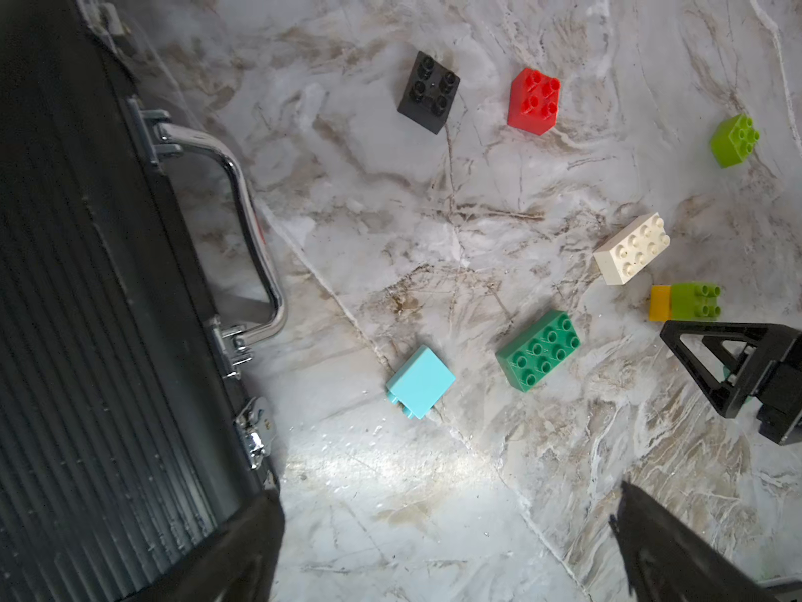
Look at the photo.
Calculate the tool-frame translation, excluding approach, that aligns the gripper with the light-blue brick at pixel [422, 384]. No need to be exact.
To center the light-blue brick at pixel [422, 384] on the tool axis, the gripper moves 19 millimeters left and 61 millimeters down.
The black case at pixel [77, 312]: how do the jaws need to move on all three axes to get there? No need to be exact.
The move is 148 millimeters left, 28 millimeters up and 58 millimeters forward.
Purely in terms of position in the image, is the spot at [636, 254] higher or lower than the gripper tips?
In the image, the spot at [636, 254] appears higher than the gripper tips.
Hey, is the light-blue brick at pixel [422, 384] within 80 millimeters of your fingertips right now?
Nope.
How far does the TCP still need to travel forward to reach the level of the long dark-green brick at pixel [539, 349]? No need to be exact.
Something like 159 millimeters.
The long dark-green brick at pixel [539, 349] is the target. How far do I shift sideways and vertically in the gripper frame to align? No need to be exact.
The sideways and vertical offset from the gripper's axis to the long dark-green brick at pixel [539, 349] is 70 millimeters right and 54 millimeters down.
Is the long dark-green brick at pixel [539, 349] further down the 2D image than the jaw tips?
Nope.
